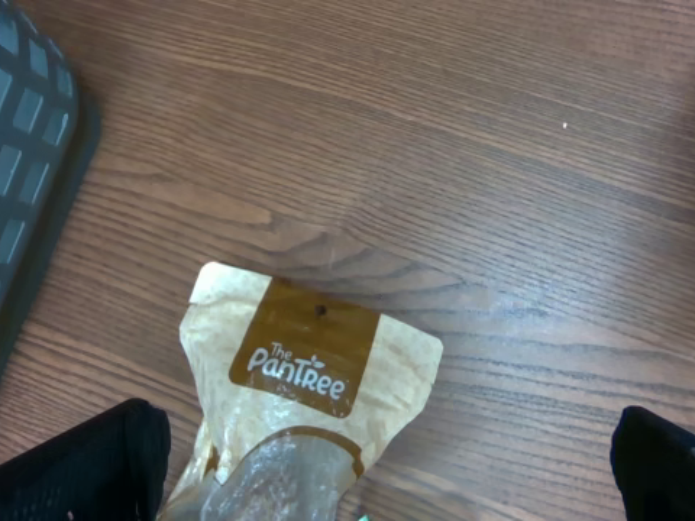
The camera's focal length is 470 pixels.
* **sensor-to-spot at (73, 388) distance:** 31.7 centimetres.
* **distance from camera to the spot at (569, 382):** 27.7 centimetres.
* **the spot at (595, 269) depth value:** 28.3 centimetres.
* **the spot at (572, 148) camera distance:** 29.5 centimetres.
